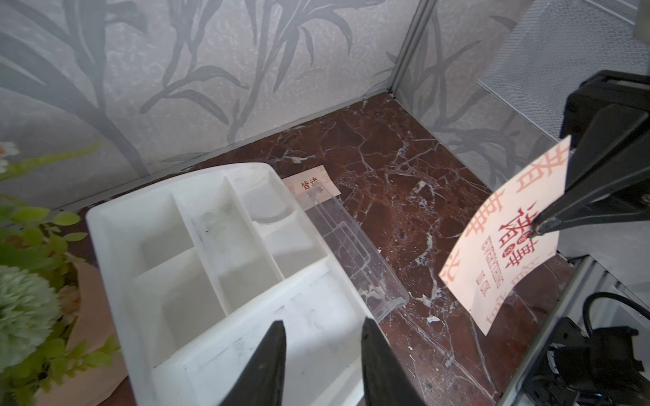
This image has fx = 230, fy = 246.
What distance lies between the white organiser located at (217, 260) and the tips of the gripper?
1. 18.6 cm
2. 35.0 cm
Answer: 1.
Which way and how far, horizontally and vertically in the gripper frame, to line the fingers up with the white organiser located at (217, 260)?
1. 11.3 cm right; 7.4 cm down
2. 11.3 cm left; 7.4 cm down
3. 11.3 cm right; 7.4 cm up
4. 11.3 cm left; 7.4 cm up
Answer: 2.
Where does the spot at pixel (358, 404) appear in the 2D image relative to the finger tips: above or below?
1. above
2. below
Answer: 2.
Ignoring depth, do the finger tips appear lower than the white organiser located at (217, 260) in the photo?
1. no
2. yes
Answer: 2.
